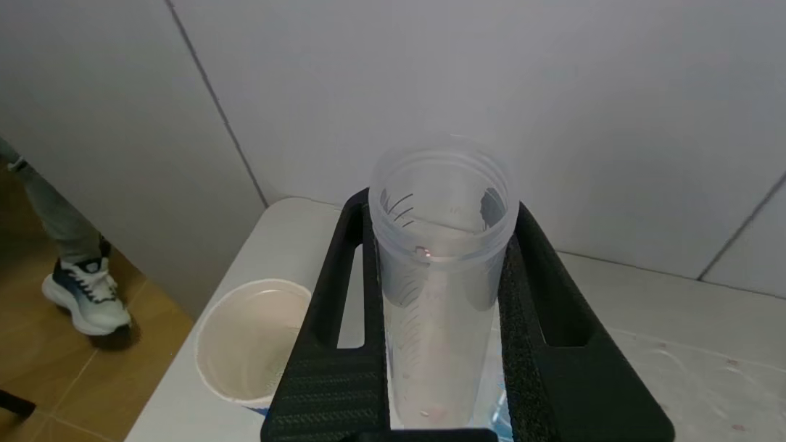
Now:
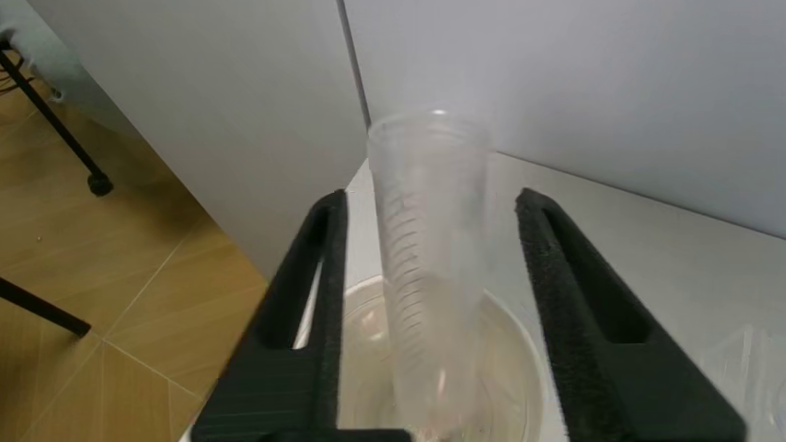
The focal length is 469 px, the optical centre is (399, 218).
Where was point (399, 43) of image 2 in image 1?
[267, 143]
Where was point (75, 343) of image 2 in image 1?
[20, 423]
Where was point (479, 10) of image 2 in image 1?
[307, 125]
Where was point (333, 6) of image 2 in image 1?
[221, 124]
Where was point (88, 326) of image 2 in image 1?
[33, 405]
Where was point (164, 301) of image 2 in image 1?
[111, 369]
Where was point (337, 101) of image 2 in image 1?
[237, 180]
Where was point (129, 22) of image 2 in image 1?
[74, 134]
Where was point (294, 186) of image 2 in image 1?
[218, 245]
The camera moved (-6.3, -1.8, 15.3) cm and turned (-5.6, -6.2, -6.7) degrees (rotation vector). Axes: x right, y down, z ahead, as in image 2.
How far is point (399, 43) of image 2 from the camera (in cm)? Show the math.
Match in image 1: (267, 143)
Lens distortion: small
Without the rotation = (267, 143) rotated by (5.6, 6.2, 6.7) degrees = (330, 85)
Disparity in x = 330 - 399 = -69 px
Pixels from centre = 330 - 399 = -69 px
Depth = (focal length * move right - pixels from centre * move ahead) / disparity = (469 * (-6.3) - (-69) * 15.3) / (-69) = (-2954.7 - (-1055.7)) / (-69) = -1899 / (-69) = 27.5 cm
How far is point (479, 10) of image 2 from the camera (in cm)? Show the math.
Match in image 1: (307, 125)
Lens distortion: small
Without the rotation = (307, 125) rotated by (5.6, 6.2, 6.7) degrees = (371, 71)
Disparity in x = 371 - 479 = -108 px
Pixels from centre = 371 - 399 = -28 px
Depth = (focal length * move right - pixels from centre * move ahead) / disparity = (469 * (-6.3) - (-28) * 15.3) / (-108) = (-2954.7 - (-428.4)) / (-108) = -2526.3 / (-108) = 23.4 cm
